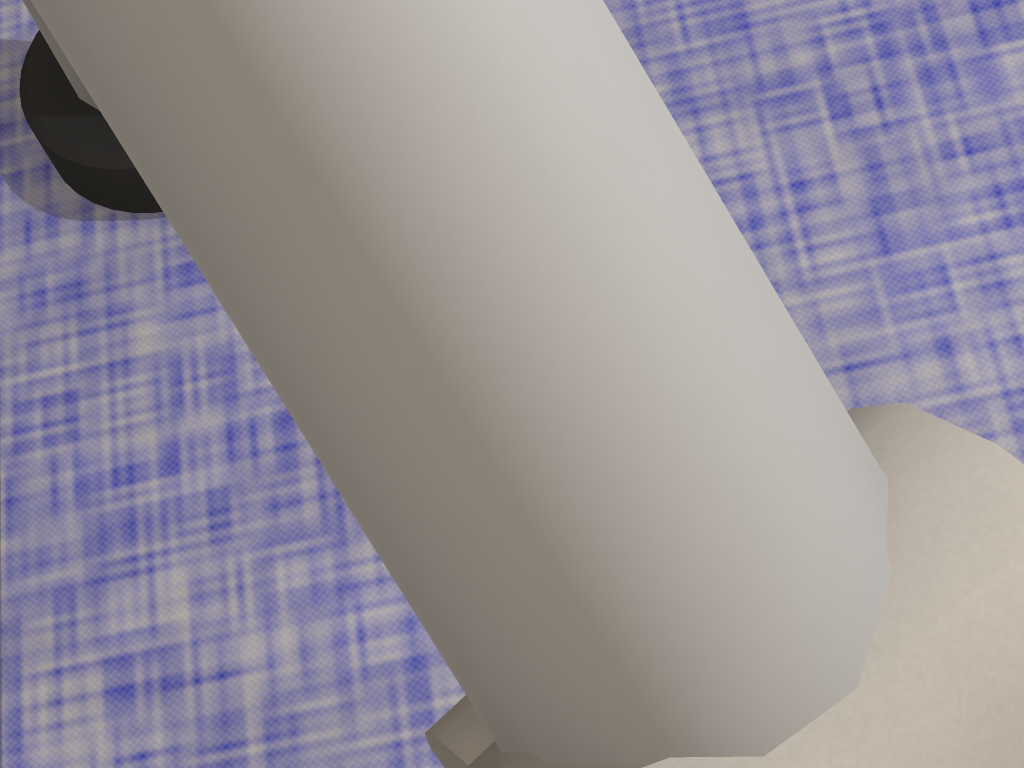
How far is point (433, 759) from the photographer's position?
0.681 metres

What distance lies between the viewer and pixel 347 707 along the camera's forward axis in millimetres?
696

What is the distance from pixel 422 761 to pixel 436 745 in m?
0.140

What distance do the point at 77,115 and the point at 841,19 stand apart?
10.82 inches

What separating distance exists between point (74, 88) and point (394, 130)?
595mm

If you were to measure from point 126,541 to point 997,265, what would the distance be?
0.989ft

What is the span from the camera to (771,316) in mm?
246

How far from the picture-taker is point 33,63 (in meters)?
0.816

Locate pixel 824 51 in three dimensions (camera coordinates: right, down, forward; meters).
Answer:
(0.111, -0.118, 0.791)

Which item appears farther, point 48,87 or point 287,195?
point 48,87

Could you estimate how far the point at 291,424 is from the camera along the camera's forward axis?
75.5 cm

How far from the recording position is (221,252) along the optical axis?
0.786ft

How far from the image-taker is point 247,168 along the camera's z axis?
23.1cm

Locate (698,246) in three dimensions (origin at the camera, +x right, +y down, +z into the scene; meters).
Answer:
(0.020, -0.015, 0.238)

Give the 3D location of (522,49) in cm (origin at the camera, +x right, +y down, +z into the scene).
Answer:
(0.1, -3.5, 23.1)

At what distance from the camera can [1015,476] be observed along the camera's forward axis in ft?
0.806

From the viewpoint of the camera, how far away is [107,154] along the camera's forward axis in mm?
787

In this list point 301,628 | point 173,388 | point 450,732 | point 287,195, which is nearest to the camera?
point 287,195

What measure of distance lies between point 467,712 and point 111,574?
0.239 meters

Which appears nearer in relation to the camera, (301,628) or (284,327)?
(284,327)

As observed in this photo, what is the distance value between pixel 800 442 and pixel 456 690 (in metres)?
0.463

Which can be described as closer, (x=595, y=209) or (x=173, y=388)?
(x=595, y=209)

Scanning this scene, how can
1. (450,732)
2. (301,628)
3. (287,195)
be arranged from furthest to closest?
(301,628)
(450,732)
(287,195)
